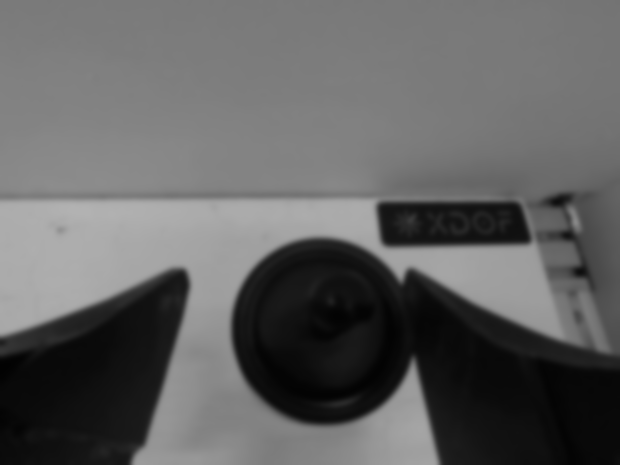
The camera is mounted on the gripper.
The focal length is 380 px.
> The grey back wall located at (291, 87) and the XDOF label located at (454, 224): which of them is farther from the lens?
The farther one is the XDOF label.
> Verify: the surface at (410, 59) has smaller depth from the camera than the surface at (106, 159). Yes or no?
Yes.
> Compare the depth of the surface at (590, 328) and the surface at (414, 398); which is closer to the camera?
The closer one is the surface at (414, 398).
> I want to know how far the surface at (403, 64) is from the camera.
I'd estimate 0.172 metres.
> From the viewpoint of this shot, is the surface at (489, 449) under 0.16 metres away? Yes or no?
Yes.
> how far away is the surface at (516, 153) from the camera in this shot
The depth is 0.245 metres.
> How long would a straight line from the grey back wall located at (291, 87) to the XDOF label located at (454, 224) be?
0.153 metres or so.
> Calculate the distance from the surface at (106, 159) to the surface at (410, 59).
roughly 0.176 metres
